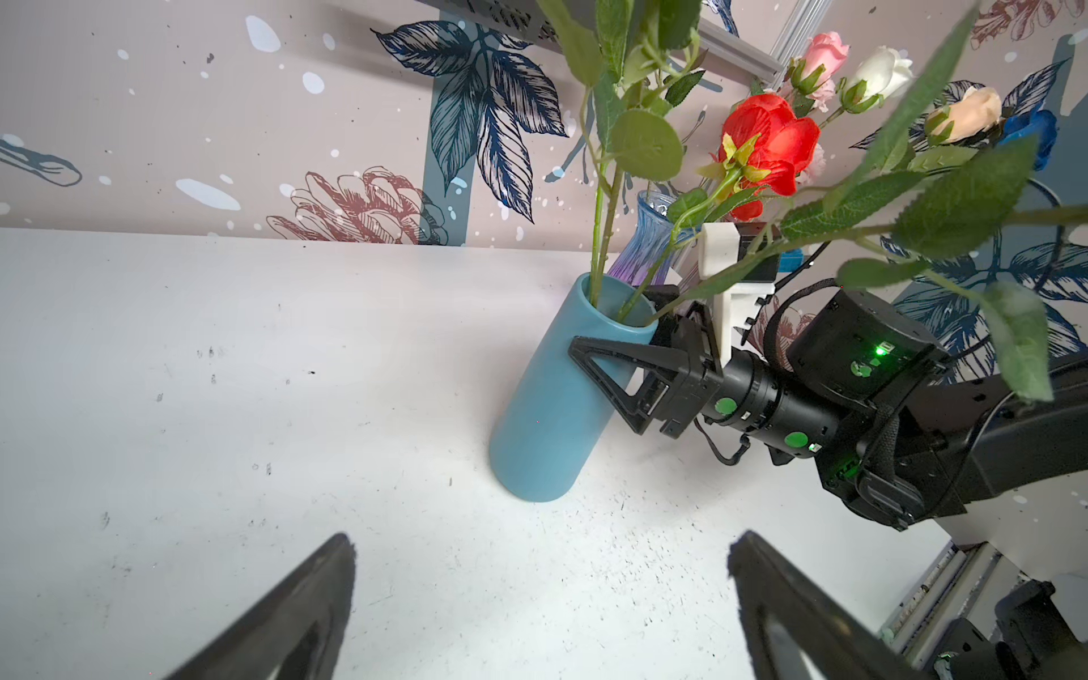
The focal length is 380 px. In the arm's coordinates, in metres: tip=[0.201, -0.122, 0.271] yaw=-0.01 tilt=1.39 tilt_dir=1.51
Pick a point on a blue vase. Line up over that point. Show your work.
Blue vase: at (547, 400)
Going straight down, the gripper lands: below the picture
Gap right in the picture ≈ 0.051 m
Gap up in the picture ≈ 0.183 m
Picture right, in the arm's axes = (cos(yaw), sin(yaw)) = (cos(-0.01), sin(-0.01)) = (1.000, -0.010)
Picture up, in the arm's axes = (-sin(yaw), cos(yaw)) = (0.010, 1.000)
Move = gap right × picture right + gap up × picture up = 0.051 × (1.000, -0.010) + 0.183 × (0.010, 1.000) = (0.053, 0.182) m
Goal = tip + move = (0.201, -0.122) + (0.053, 0.182) = (0.254, 0.060) m
Distance to move = √(0.053² + 0.182²) = 0.190 m
Already lined up (within 0.02 m)? 0.190 ≥ 0.02, so no
